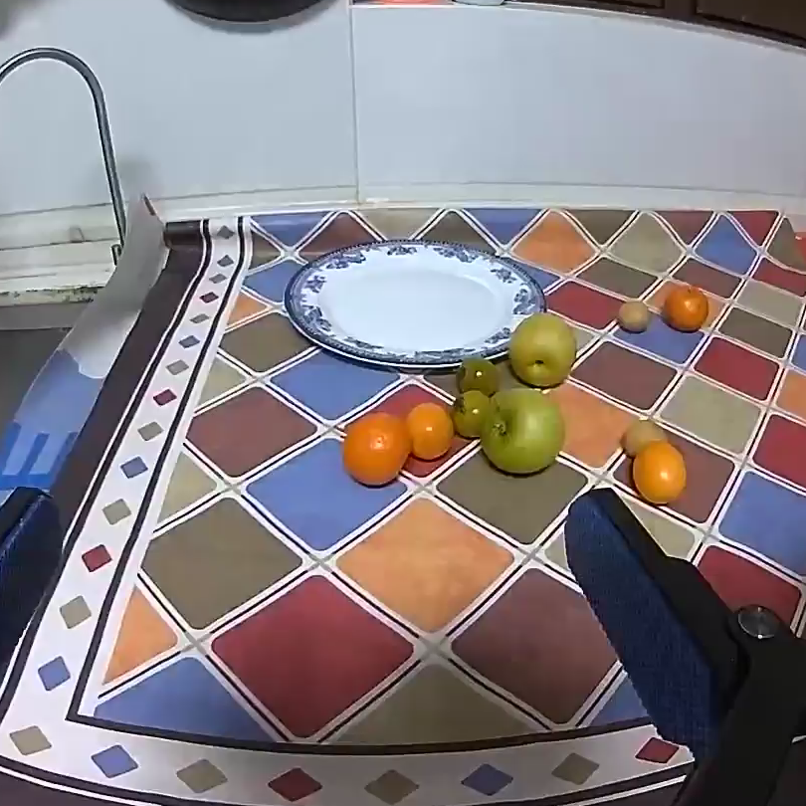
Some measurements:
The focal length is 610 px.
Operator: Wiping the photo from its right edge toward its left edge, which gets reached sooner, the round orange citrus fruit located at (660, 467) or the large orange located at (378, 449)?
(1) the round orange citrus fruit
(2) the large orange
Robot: (1)
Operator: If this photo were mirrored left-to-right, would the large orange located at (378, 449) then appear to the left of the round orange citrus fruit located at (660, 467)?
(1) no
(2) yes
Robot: (1)
